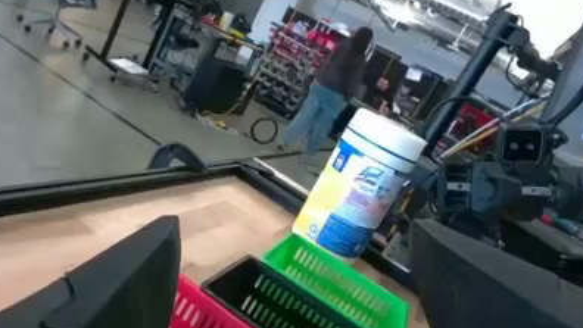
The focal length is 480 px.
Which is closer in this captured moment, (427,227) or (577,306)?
(577,306)

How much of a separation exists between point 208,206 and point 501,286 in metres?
0.617

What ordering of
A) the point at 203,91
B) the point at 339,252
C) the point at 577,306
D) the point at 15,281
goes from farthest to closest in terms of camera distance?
1. the point at 203,91
2. the point at 339,252
3. the point at 15,281
4. the point at 577,306

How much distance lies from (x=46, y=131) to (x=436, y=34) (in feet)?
12.915

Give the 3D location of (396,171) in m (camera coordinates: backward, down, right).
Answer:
(-0.686, 0.010, 0.146)

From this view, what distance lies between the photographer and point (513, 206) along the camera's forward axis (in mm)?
691

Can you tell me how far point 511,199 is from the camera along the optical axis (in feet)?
2.238

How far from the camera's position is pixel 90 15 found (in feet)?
15.691

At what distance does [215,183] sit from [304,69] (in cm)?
435.2

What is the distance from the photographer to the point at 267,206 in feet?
2.609

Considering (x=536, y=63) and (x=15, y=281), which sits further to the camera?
(x=536, y=63)

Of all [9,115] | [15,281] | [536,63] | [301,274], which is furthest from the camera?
[9,115]

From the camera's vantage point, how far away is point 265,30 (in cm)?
509.9

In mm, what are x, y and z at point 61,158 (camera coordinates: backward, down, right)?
(-2508, -32, -1261)

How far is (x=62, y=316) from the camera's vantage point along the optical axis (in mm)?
60

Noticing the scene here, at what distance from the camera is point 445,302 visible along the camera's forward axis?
0.309 ft

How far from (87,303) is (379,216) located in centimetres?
67.5

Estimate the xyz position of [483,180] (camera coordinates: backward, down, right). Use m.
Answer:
(-0.705, 0.023, 0.273)

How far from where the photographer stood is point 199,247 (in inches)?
21.94

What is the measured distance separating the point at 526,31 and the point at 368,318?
0.988 meters

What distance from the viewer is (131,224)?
0.525 metres

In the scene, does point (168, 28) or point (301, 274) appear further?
point (168, 28)

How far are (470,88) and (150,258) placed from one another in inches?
50.10
